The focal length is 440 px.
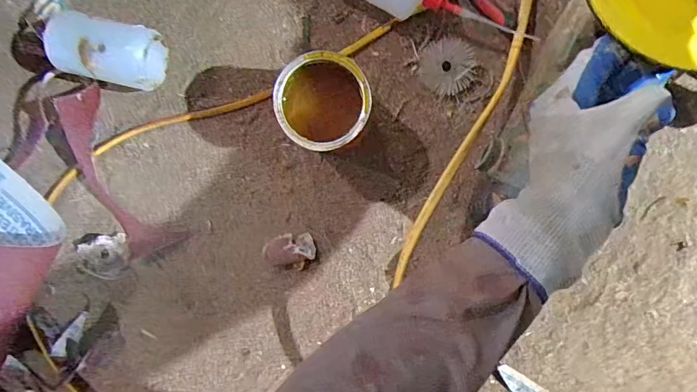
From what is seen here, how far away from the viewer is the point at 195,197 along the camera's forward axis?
422mm

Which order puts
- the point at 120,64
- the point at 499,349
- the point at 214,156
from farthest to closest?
the point at 214,156 → the point at 120,64 → the point at 499,349

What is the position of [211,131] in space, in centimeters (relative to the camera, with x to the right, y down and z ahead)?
(-13.0, -6.1, 42.1)

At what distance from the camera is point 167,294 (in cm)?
42.2

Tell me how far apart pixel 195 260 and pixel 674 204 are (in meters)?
0.44

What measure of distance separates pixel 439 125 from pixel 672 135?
20.6 cm

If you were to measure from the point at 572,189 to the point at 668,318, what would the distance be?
0.25 m

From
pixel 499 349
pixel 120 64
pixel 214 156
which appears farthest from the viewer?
pixel 214 156

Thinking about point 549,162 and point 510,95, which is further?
point 510,95

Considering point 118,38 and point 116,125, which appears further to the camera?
point 116,125

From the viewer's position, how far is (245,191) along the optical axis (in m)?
0.42

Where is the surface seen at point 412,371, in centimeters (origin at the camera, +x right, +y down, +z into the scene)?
(3.3, 9.1, 22.7)

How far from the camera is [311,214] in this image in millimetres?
416

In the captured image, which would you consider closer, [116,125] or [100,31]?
[100,31]

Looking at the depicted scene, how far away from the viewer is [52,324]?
1.432 feet

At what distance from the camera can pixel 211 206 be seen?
423mm

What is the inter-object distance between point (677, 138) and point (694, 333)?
6.95 inches

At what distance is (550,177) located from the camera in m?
0.25

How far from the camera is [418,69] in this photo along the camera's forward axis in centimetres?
40.0

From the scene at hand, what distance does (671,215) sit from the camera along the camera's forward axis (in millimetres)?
388

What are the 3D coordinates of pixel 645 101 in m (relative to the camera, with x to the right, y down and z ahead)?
(0.168, -0.053, 0.247)

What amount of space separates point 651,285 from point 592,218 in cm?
21.6

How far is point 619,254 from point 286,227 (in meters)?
0.30
